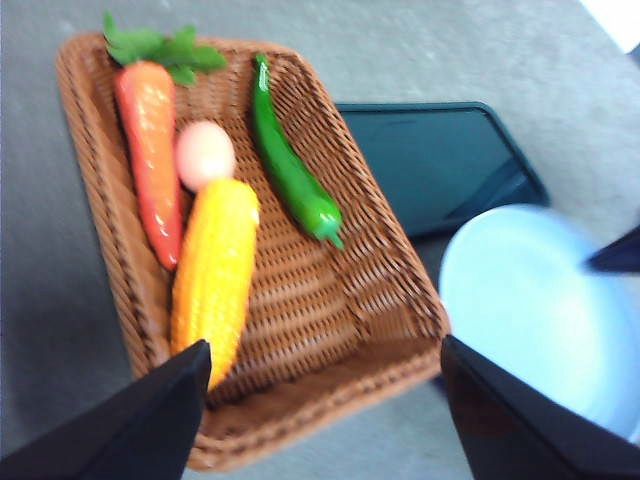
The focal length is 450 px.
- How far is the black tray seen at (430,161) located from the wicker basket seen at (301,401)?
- Close to 0.323 m.
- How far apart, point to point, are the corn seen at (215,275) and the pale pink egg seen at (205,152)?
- Approximately 0.103 m.
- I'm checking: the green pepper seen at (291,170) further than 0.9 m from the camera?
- No
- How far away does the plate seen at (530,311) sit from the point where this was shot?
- Roughly 0.431 m from the viewpoint.
